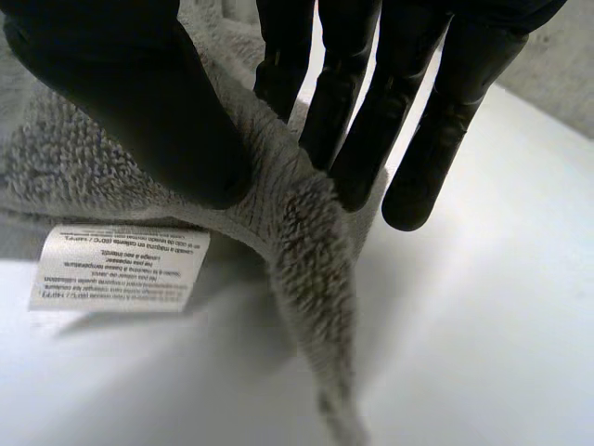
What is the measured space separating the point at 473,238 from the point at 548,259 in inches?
2.33

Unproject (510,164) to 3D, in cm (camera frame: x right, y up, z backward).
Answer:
(20.1, 5.1, -33.7)

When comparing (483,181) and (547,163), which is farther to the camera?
(547,163)

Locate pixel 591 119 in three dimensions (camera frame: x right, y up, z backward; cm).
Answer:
(41.5, 14.0, -50.5)

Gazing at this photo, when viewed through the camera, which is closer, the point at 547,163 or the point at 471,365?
the point at 471,365

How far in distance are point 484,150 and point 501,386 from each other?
0.240m

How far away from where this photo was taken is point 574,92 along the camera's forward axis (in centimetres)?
50.7

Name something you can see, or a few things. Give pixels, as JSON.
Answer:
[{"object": "white care label", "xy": [122, 265]}]

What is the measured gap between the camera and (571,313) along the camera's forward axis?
211mm

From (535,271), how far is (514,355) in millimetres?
76

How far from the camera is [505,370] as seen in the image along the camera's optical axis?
0.557 feet

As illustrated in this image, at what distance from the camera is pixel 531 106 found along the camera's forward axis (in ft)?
1.747

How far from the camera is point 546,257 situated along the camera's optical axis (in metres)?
0.243

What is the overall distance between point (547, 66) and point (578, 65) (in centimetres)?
3.6

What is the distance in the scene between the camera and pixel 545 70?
0.520 m

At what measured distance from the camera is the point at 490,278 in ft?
0.688

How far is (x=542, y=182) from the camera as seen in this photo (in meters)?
0.332

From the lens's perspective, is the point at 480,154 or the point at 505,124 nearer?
the point at 480,154
